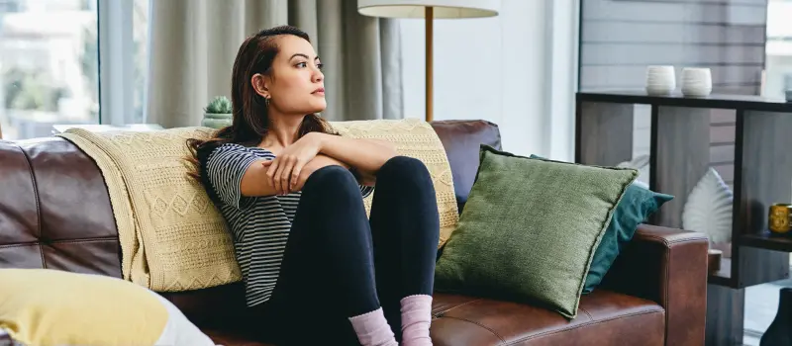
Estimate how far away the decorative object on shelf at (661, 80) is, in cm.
329.7
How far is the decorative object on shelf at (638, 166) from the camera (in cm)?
359.0
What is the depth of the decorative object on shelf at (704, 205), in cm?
311.7
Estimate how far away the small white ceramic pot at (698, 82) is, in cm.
316.6
